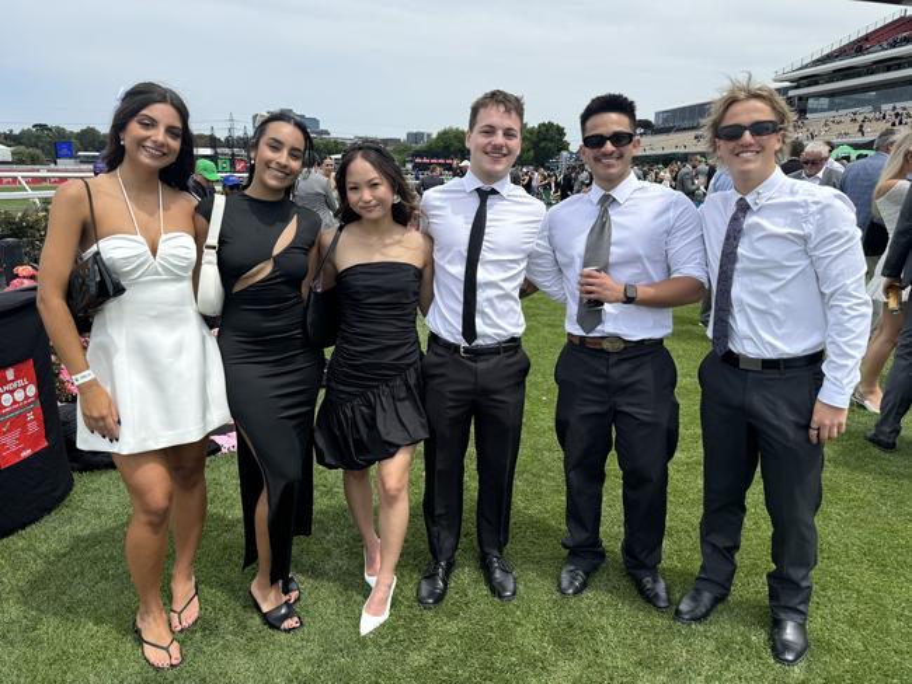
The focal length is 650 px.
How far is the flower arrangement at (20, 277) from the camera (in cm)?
503.1
